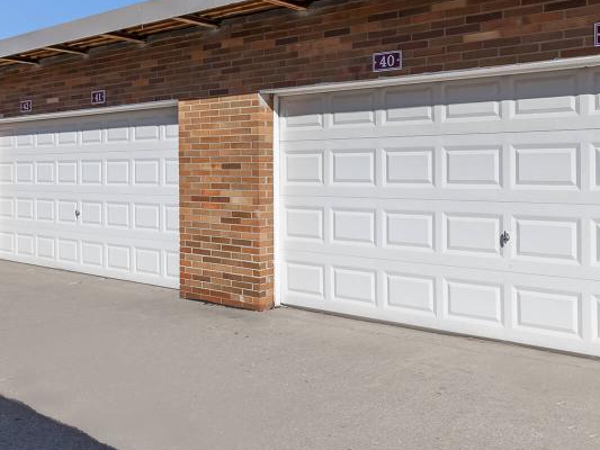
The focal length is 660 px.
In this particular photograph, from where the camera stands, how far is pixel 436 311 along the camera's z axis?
615 cm

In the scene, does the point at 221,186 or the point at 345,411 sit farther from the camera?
the point at 221,186

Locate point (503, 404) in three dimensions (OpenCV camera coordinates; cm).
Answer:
(135, 117, 449)

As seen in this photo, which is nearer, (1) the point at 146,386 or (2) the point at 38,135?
(1) the point at 146,386

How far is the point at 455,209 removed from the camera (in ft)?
19.5

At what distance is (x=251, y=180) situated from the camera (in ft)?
23.2

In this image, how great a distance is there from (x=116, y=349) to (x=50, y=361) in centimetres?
55

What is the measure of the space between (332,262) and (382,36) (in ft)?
7.69

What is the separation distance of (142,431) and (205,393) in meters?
0.69

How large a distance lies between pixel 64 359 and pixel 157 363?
0.82 meters

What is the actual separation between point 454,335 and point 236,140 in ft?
10.0

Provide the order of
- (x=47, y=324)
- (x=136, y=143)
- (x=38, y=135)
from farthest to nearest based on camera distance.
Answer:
(x=38, y=135)
(x=136, y=143)
(x=47, y=324)

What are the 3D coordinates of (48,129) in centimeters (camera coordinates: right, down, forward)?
(-379, -146, 990)

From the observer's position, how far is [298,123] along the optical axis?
6966 millimetres

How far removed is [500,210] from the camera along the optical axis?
18.6 feet

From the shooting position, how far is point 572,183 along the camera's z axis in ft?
17.4

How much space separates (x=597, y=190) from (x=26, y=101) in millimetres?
8255

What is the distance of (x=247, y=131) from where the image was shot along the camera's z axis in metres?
7.08

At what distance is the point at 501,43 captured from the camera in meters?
5.35

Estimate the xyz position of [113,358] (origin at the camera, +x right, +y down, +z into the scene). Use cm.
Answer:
(-155, 108, 563)

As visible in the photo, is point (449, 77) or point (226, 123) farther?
point (226, 123)

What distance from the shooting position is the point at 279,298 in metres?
7.30

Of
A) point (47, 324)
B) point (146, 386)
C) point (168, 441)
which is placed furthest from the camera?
point (47, 324)
